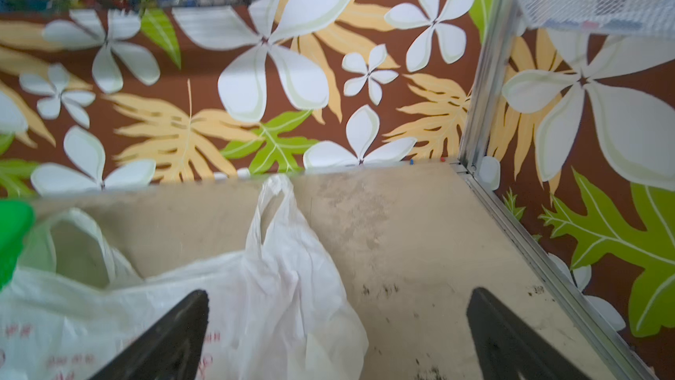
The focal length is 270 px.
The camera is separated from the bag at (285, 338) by 24.5 cm.
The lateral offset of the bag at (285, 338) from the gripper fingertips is 5.0 cm to the left.
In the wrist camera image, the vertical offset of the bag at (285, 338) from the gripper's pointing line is 16.5 cm down.
